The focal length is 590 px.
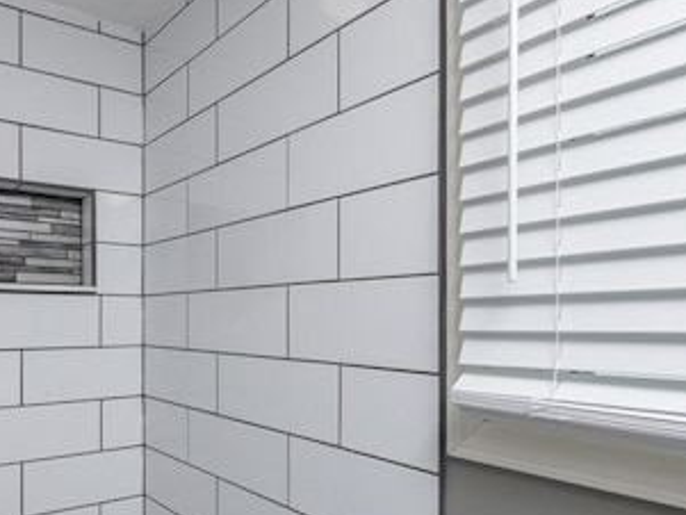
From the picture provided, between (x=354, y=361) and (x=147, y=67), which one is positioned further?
(x=147, y=67)

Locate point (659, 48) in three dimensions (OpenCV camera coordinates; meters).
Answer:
(0.30, -0.19, 0.63)

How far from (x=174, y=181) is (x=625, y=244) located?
1075 mm

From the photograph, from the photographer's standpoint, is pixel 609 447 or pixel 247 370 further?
pixel 247 370

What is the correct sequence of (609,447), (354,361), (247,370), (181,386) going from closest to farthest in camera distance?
(609,447), (354,361), (247,370), (181,386)

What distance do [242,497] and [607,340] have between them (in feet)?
2.59

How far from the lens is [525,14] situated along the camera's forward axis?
0.74m

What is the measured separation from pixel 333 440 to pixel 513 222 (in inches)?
18.5

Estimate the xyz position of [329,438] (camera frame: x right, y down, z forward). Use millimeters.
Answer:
(-27, 302, 944)

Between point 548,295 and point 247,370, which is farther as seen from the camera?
point 247,370

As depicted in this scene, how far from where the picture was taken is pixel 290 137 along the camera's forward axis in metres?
1.08

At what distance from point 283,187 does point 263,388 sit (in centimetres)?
38

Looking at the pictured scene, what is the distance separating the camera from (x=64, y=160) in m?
1.43

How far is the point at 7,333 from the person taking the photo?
50.7 inches

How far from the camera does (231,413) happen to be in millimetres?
1168

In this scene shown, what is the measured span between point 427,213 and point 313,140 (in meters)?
0.29

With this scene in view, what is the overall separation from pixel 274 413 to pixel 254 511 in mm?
215

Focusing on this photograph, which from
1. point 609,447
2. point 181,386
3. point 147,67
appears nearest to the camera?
point 609,447

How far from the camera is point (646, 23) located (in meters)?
0.64

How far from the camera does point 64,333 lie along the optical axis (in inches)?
54.1

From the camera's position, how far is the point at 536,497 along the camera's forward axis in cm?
69

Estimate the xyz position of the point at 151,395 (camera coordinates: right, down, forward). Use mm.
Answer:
(-508, 365, 1464)

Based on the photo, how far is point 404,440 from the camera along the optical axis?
32.8 inches
